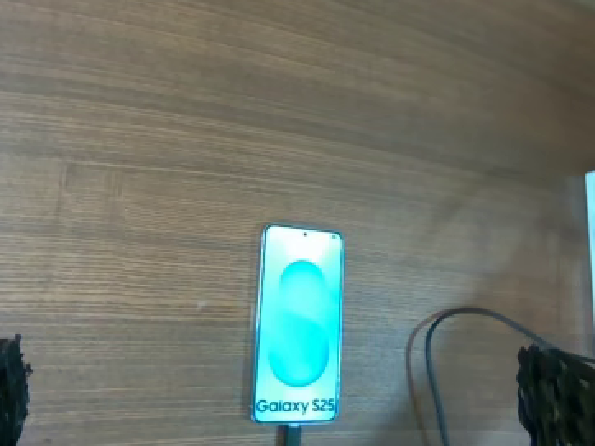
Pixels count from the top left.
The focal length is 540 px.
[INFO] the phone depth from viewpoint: 42.1 cm.
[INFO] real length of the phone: 14.4 cm.
